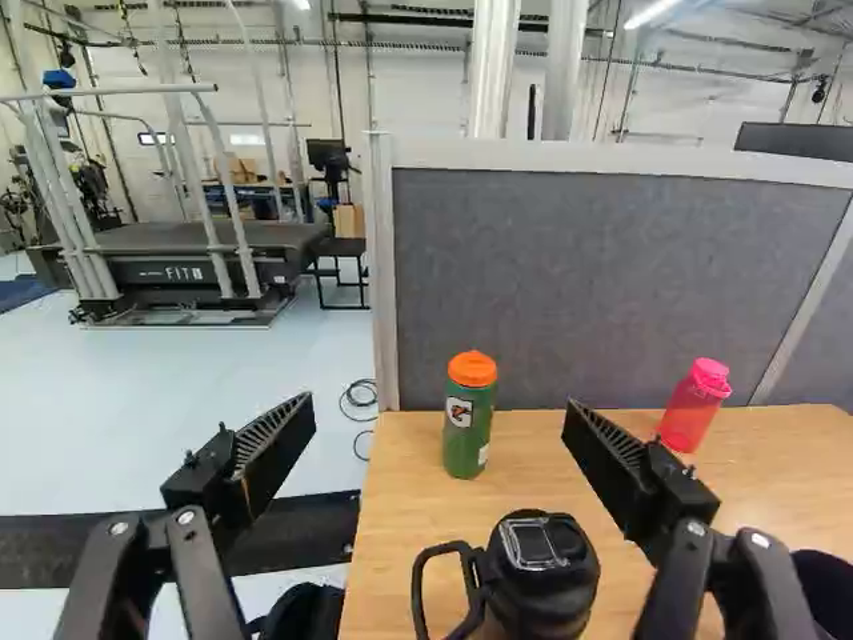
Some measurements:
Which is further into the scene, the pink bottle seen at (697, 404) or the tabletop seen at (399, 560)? The pink bottle
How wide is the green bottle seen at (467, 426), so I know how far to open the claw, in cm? 6.7 cm
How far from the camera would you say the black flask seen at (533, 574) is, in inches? 7.0 in
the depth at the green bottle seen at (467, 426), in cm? 45.6 cm
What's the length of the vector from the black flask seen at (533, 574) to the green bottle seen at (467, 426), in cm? 27.9 cm
